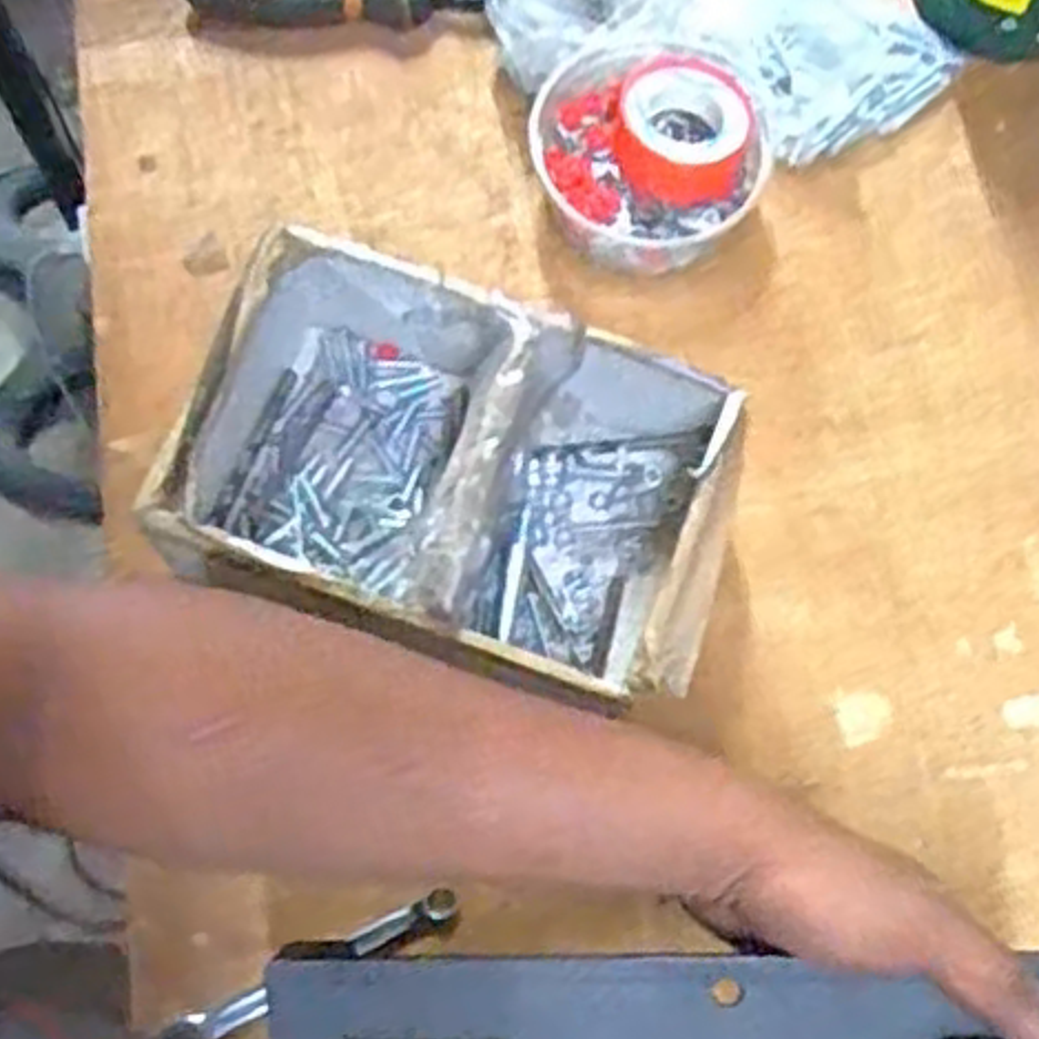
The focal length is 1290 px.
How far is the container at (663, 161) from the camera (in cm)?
62.4
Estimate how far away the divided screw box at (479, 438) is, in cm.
55.5
